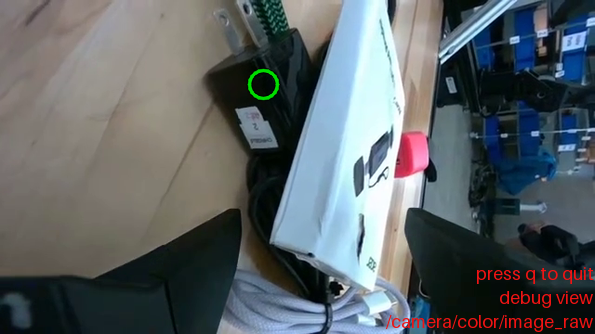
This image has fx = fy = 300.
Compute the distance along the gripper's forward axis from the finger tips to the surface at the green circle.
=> 10 millimeters
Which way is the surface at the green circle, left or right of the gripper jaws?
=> left
